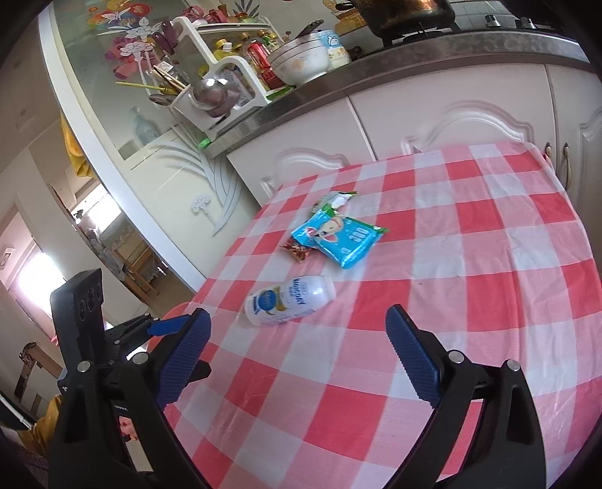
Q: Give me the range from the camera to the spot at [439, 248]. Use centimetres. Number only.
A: 21.0
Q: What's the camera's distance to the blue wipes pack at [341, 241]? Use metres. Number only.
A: 0.276
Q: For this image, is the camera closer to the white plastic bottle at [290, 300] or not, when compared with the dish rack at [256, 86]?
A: Yes.
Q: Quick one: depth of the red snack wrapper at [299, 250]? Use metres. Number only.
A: 0.320
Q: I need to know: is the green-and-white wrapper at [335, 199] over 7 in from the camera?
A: Yes.
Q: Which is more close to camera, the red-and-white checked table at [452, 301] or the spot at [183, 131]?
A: red-and-white checked table at [452, 301]
